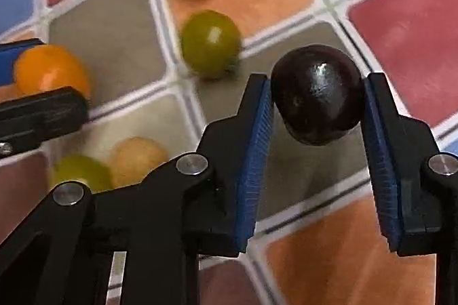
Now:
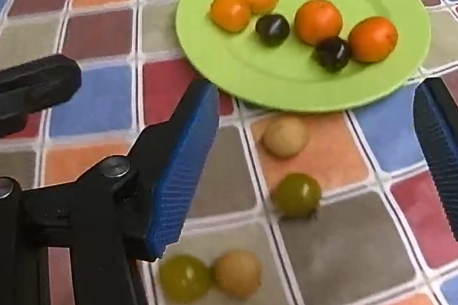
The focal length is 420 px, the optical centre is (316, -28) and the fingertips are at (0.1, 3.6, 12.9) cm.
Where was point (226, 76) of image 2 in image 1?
out of view
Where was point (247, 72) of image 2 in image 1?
out of view
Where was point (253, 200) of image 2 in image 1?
[163, 66]
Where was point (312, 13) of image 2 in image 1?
out of view
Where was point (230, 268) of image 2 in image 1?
[125, 161]
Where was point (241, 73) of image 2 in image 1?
out of view
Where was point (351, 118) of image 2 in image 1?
out of view
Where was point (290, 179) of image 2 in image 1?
[194, 23]
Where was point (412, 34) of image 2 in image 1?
out of view
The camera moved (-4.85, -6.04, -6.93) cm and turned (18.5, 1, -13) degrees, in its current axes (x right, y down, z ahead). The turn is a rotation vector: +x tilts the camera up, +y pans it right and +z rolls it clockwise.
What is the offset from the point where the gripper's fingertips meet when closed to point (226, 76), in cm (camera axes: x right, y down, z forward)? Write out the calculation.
Match in image 1: out of view, so can't triangulate
Depth by eye ~ 29.1 cm
Right of the camera ~ -6.5 cm
Down from the camera ~ 7.4 cm
From the fingertips = (right, down, depth) - fingertips = (-6.5, 7.4, 29.1) - (0.1, 3.6, 12.9) = (-6.6, 3.8, 16.2) cm
Between the fingers? no
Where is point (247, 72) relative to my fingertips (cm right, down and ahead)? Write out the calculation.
Match in image 1: out of view, so can't triangulate
Depth by eye ~ 30.3 cm
Right of the camera ~ -5.1 cm
Down from the camera ~ 7.4 cm
From the fingertips = (right, down, depth) - fingertips = (-5.1, 7.4, 30.3) - (0.1, 3.6, 12.9) = (-5.2, 3.8, 17.4) cm
Between the fingers? no
